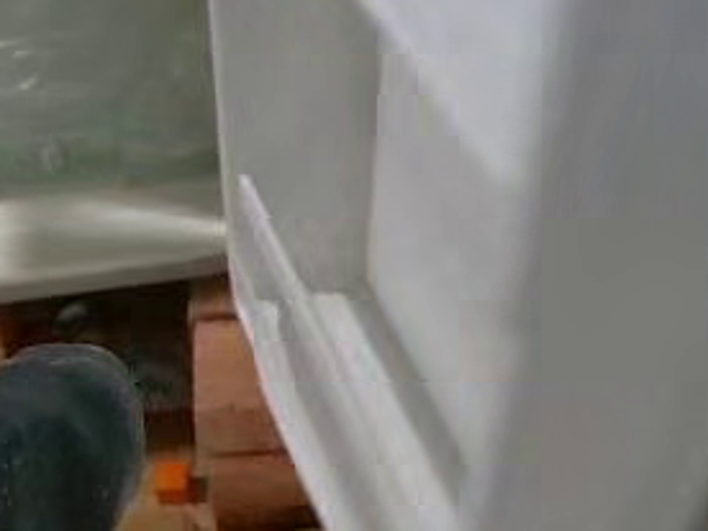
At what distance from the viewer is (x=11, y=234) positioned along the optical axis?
81.4 cm

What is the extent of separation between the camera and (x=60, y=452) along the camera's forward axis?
8.1 centimetres

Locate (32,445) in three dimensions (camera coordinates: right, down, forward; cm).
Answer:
(-2.3, 1.3, 7.6)

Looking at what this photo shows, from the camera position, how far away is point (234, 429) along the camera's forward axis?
78.3 centimetres

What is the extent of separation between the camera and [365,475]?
56.5 cm

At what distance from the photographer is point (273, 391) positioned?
2.214 feet

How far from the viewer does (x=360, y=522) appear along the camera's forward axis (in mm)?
572

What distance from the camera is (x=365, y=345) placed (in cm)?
59.4

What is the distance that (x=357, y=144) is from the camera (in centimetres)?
57.4

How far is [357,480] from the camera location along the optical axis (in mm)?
571

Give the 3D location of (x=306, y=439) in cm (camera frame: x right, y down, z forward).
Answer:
(-2.9, 10.6, 63.0)

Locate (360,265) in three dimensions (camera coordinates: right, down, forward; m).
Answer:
(0.004, 0.001, 0.616)

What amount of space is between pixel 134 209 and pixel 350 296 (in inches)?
10.99
